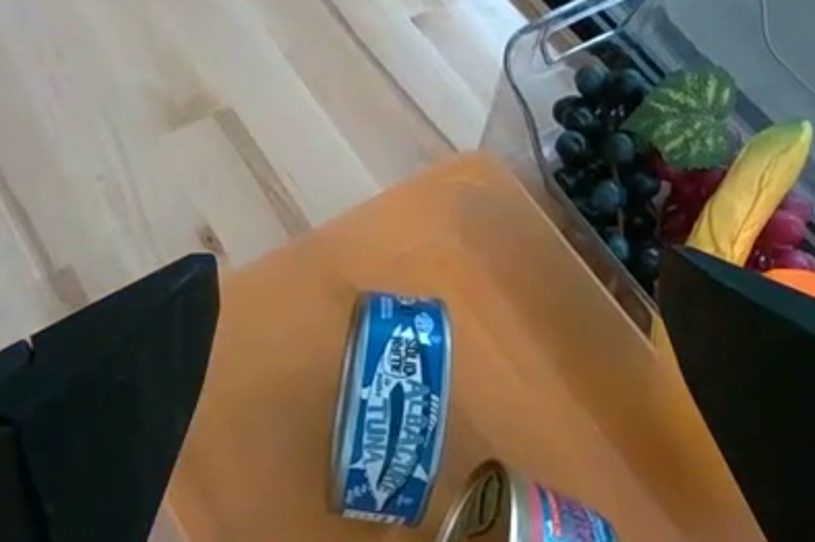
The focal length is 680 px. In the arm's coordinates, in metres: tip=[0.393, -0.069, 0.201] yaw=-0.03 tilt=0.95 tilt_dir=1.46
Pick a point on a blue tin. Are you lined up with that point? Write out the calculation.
Blue tin: at (394, 406)
Where the gripper would land if lowered vertically: (375, 451)
Offset right in the picture ≈ 0.006 m
Offset up in the picture ≈ 0.013 m
Picture right, in the arm's axes = (cos(yaw), sin(yaw)) = (cos(-0.03), sin(-0.03)) = (1.000, -0.030)
Picture up, in the arm's axes = (-sin(yaw), cos(yaw)) = (0.030, 1.000)
Move = offset right × picture right + offset up × picture up = 0.006 × (1.000, -0.030) + 0.013 × (0.030, 1.000) = (0.006, 0.013) m
Goal = tip + move = (0.393, -0.069) + (0.006, 0.013) = (0.399, -0.056) m
Length of the move = √(0.006² + 0.013²) = 0.014 m
Lined up (within 0.02 m)? 0.014 < 0.02, so yes
